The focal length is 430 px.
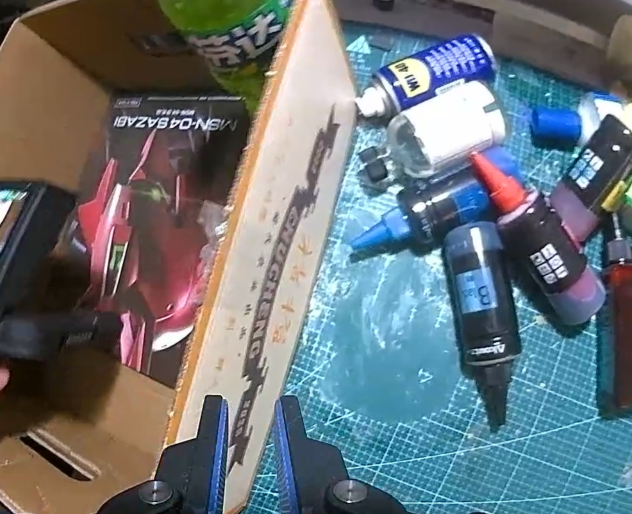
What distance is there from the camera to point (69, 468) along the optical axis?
0.248 metres

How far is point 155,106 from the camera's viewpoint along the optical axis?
0.380 metres

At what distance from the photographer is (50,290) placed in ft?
1.206

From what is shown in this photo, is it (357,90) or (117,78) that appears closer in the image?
(357,90)

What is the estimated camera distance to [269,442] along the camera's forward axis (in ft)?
0.992

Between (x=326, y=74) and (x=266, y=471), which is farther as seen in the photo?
(x=266, y=471)

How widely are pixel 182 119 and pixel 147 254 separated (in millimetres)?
129

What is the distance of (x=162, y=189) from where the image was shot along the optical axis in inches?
14.10

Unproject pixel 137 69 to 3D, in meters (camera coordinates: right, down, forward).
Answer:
(-0.156, -0.178, 0.346)

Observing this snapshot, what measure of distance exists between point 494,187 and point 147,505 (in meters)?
0.258

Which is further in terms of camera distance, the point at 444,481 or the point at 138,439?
the point at 138,439

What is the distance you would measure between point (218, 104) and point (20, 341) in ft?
0.855

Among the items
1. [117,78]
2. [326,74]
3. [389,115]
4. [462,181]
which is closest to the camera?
[326,74]

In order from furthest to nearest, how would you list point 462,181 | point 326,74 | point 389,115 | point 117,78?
point 117,78 > point 389,115 > point 462,181 > point 326,74

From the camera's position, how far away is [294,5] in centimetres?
18.6

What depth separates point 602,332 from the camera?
0.851ft

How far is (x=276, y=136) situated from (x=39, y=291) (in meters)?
0.318

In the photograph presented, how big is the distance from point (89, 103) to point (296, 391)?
1.111 ft

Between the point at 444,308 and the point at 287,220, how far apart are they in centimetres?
13.7

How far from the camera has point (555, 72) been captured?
1.018ft

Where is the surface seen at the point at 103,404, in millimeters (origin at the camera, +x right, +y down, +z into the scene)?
(-187, 130, 331)

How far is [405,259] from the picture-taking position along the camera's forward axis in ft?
1.014

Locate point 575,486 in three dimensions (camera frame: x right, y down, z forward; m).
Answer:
(0.207, 0.162, 0.249)
